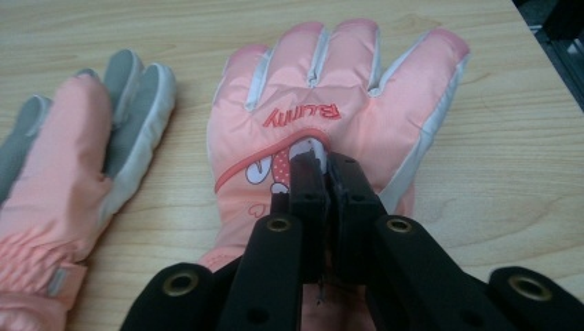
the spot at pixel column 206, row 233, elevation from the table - 0.000 m
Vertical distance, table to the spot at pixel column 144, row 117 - 0.026 m
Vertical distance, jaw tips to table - 0.060 m
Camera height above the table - 0.159 m
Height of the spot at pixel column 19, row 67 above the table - 0.000 m
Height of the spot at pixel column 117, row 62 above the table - 0.030 m
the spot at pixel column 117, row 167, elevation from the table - 0.023 m
